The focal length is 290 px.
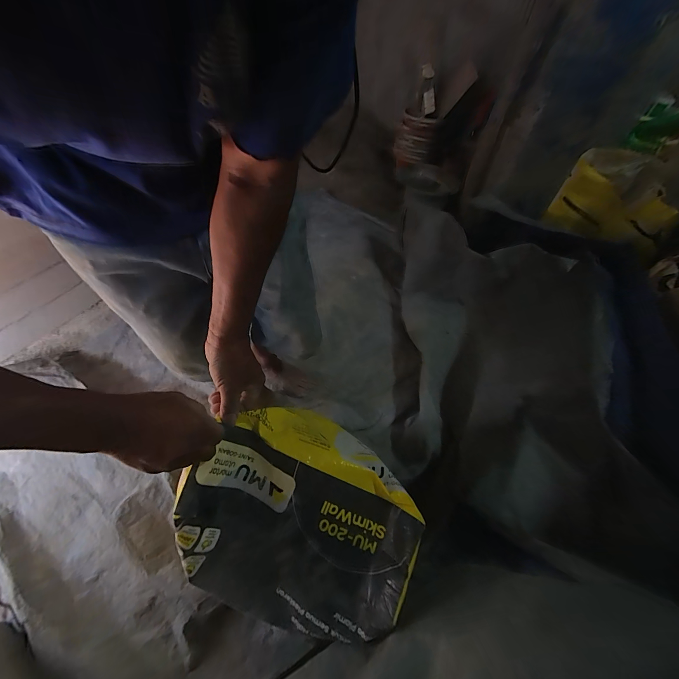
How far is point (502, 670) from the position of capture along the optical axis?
288 millimetres

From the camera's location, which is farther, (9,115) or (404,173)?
(404,173)

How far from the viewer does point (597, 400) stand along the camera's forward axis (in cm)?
51.8

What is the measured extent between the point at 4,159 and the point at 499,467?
84.2 cm

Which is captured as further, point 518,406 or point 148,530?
point 148,530

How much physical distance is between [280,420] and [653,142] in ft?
5.393

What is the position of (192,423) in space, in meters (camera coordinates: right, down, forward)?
(-0.173, 0.098, 0.345)

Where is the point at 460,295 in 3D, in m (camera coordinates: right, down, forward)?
(0.403, -0.146, 0.971)

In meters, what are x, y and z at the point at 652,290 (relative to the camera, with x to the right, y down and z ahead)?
(0.625, -0.098, 0.585)

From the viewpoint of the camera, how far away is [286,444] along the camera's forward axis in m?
0.417

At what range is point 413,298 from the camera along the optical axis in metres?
1.117

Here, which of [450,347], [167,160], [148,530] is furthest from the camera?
[450,347]

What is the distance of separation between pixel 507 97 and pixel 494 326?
0.949m

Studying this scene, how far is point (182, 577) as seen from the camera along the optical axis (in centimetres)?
64.2

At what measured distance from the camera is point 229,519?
404 mm

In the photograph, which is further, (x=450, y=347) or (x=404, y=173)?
(x=404, y=173)

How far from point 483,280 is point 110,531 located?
120.3 centimetres

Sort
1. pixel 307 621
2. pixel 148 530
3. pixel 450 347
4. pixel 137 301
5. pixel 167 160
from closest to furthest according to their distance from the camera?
pixel 167 160, pixel 307 621, pixel 137 301, pixel 148 530, pixel 450 347

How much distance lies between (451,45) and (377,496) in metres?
2.036

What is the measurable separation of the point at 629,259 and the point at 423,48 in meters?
1.621

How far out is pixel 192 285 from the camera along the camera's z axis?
482 millimetres

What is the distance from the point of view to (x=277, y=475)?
1.346 ft

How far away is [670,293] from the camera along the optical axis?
0.536m
